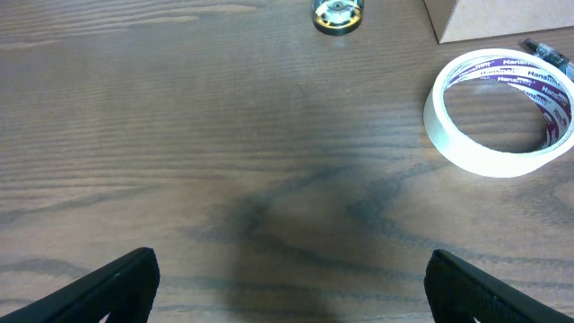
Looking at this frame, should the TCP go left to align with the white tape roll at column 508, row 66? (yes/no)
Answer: no
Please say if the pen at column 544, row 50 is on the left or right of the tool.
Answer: right
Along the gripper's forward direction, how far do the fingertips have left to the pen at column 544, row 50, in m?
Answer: ~0.165 m
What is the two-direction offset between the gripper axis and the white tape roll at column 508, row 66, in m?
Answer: right: 0.159 m, then up: 0.042 m
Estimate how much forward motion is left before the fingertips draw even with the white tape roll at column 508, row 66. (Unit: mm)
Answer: ~147 mm
